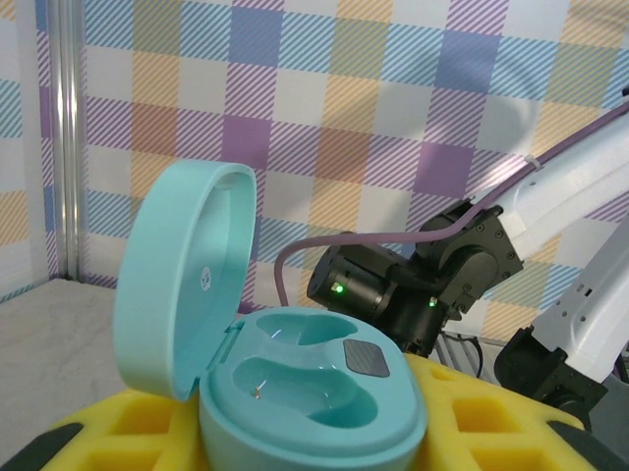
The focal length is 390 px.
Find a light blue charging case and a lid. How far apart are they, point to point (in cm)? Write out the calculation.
Light blue charging case: pixel (307, 388), depth ≈ 7.7 cm
Lid: pixel (184, 233), depth ≈ 6.1 cm
Gap in the image plane ≈ 3.7 cm
Depth gap = 7.7 − 6.1 = 1.6 cm
Total distance = √(gap in the image plane² + depth gap²) = √(3.7² + 1.6²) = 4.0 cm
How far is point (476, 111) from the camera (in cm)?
63.5
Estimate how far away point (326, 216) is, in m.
0.709
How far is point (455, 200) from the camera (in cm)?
67.4
